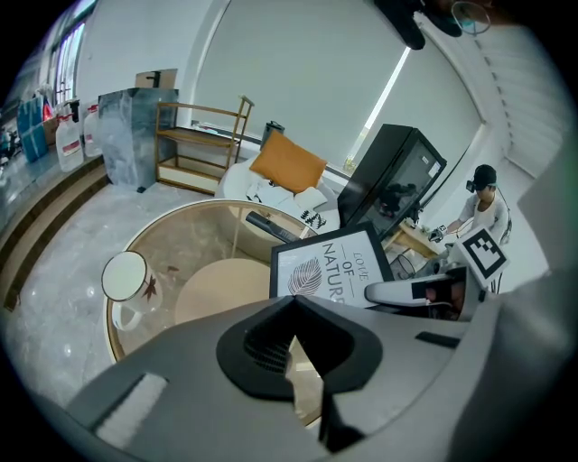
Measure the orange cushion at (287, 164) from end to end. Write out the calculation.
Real size: about 50.8 cm
Opposite edges: (262, 149), (317, 183)
Apparent size = sqrt((317 - 262)^2 + (183 - 149)^2) = 65 px
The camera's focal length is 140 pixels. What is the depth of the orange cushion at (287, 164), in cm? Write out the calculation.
Distance from the camera = focal length * real size / apparent size = 140 * 50.8 / 65 = 109.4 cm
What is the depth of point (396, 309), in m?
0.128
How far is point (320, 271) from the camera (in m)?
0.209
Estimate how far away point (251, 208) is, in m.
0.465
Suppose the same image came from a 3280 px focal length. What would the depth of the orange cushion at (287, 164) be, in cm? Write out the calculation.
Distance from the camera = focal length * real size / apparent size = 3280 * 50.8 / 65 = 2563.4 cm
